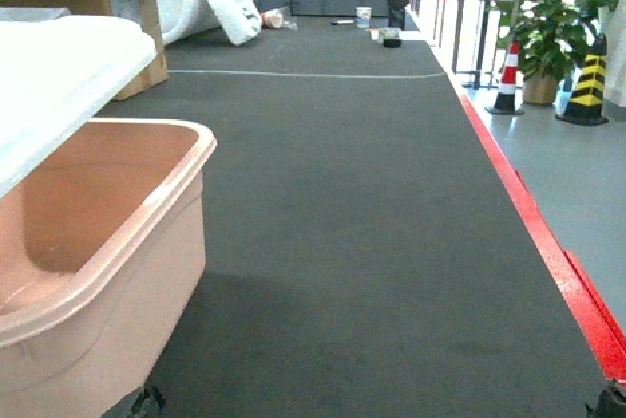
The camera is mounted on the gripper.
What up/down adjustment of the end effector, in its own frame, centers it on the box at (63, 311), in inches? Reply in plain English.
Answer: The gripper's vertical error to the box at (63, 311), expressed in its own frame, is 2.7 in down.
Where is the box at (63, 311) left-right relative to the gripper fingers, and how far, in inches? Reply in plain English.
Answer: For the fingers to line up with the box at (63, 311), the hand should shift 5.3 in left.
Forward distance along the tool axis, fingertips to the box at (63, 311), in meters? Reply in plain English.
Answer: The axial distance from the jaws to the box at (63, 311) is 0.132 m.
